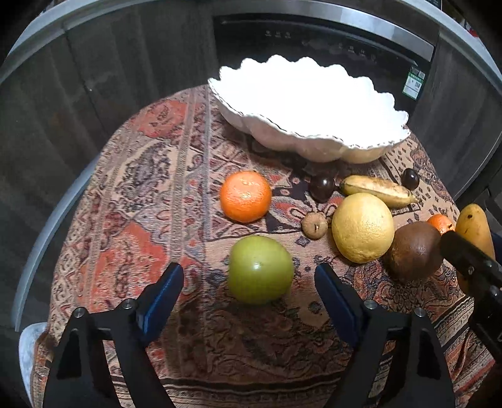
After exchanging the two side halves of this picture, would the left half contain the yellow citrus? Return JSON.
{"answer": "yes"}

With only the camera's flash lighting them and equally reflective surfaces, which should I tell someone will look dimmer, the banana or the green apple? Return JSON.
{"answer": "the banana"}

For someone standing across from the camera and looking straight back at it, is the green apple to the right or left of the yellow citrus? Return JSON.
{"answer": "right"}

If the robot kept only the right half of the image, would the part of the patterned cloth at (141, 195) still be visible? Return JSON.
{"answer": "no"}

If the goal is to get the patterned cloth at (141, 195) farther from the photo's vertical midline, should I tap its right or left side? Return JSON.
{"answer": "right"}

